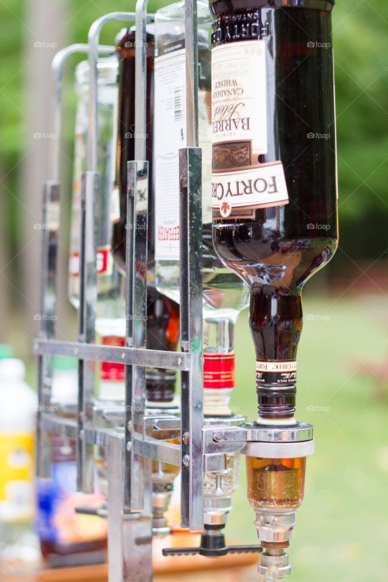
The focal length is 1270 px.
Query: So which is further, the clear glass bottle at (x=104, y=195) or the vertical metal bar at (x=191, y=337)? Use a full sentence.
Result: Of the clear glass bottle at (x=104, y=195) and the vertical metal bar at (x=191, y=337), the camera is farther from the clear glass bottle.
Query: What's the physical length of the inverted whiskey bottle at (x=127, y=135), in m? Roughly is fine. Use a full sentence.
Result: The length of the inverted whiskey bottle at (x=127, y=135) is about 0.28 m.
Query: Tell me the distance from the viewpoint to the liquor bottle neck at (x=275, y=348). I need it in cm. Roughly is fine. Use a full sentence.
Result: From the lens, the liquor bottle neck at (x=275, y=348) is about 80 cm away.
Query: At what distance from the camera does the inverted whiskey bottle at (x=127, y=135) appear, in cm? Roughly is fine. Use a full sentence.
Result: The camera is separated from the inverted whiskey bottle at (x=127, y=135) by 97 cm.
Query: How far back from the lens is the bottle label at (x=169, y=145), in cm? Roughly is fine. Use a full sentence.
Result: Seen from the camera, the bottle label at (x=169, y=145) lies at a depth of 88 cm.
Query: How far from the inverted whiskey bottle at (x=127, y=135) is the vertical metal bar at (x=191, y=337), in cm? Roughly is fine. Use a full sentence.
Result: The actual distance between the vertical metal bar at (x=191, y=337) and the inverted whiskey bottle at (x=127, y=135) is close to 22 cm.
